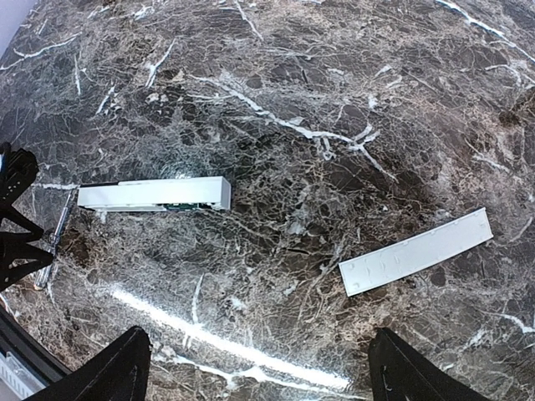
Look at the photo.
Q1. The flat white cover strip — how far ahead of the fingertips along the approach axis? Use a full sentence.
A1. Along where the gripper points, the separation between its tips and the flat white cover strip is 0.113m.

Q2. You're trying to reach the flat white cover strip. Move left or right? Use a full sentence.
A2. Relative to the end effector, the flat white cover strip falls on the right.

